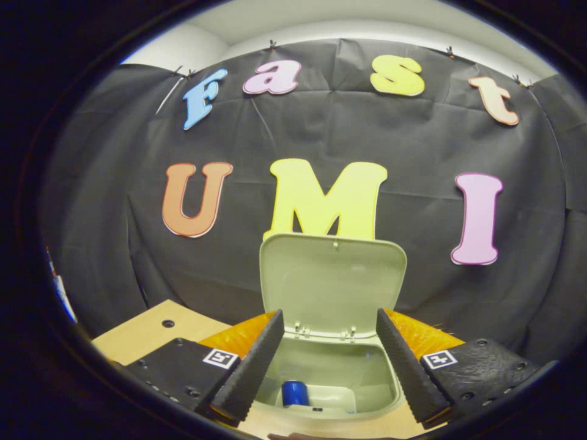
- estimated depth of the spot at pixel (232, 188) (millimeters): 604
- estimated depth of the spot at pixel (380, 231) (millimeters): 486
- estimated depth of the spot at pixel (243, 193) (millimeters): 596
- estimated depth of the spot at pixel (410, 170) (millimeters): 453
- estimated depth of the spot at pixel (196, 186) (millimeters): 632
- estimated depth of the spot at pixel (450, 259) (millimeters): 392
